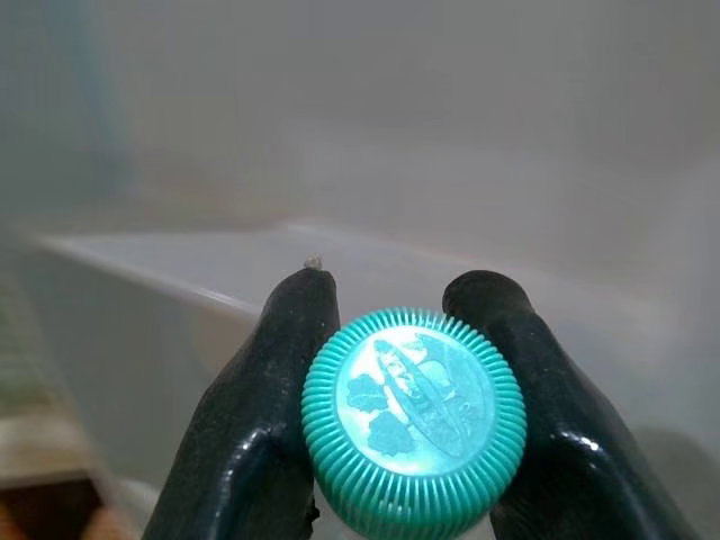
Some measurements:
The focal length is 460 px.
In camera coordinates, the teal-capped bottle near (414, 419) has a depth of 6.0 centimeters.
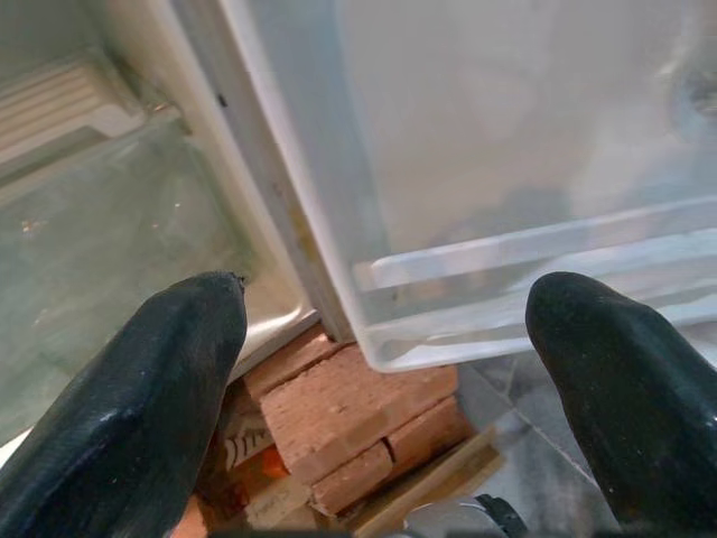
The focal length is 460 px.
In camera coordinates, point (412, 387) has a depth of 51.0 centimeters.
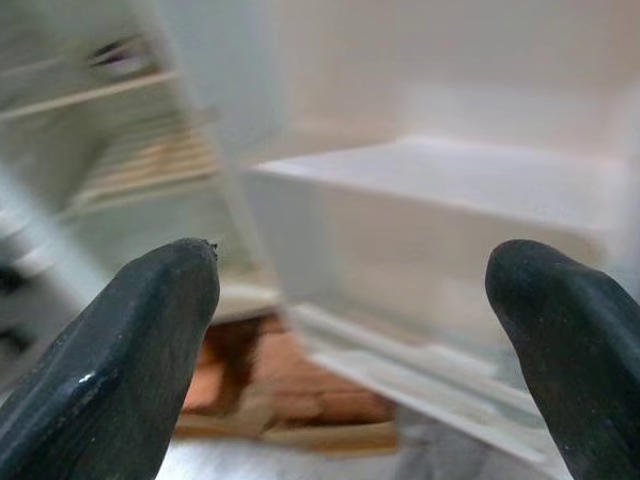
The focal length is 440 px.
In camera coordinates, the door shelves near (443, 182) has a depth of 33.6 centimeters.
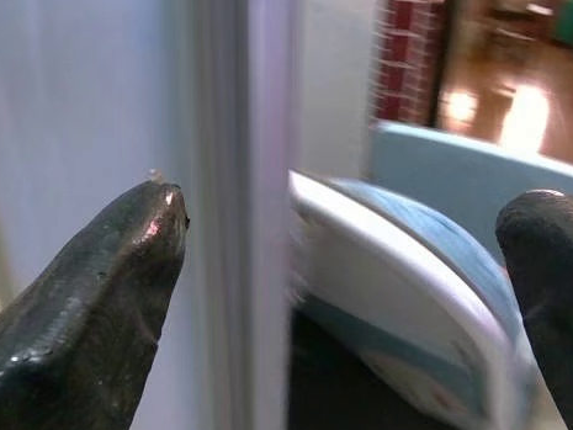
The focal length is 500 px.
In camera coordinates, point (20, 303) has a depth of 6.8 centimeters.
